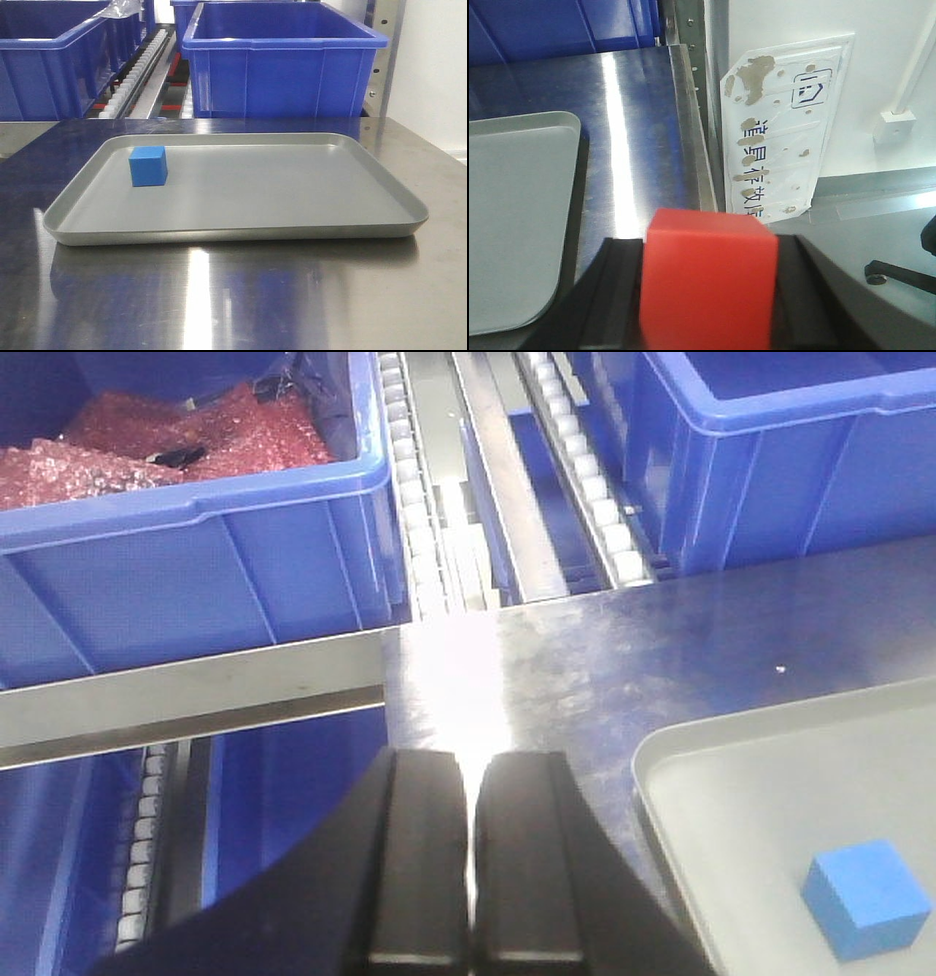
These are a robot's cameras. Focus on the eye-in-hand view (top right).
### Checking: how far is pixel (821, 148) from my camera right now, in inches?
40.6 in.

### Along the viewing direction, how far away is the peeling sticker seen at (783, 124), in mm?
935 mm from the camera.

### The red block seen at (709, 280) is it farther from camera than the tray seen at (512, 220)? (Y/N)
N

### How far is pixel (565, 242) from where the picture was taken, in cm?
Around 30.7 cm.

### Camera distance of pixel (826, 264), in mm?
92 mm.

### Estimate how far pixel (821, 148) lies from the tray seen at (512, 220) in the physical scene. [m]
They're about 0.872 m apart.

